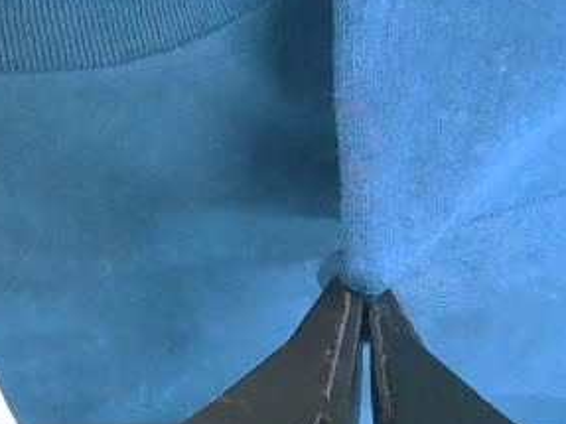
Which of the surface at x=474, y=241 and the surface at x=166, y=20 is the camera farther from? surface at x=474, y=241
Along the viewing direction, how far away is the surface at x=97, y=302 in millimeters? 167
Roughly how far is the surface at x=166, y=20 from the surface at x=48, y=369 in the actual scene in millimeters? 81
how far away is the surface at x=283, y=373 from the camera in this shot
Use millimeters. 96
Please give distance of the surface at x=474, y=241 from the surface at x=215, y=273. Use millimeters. 58
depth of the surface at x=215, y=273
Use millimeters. 175
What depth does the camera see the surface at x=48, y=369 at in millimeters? 172
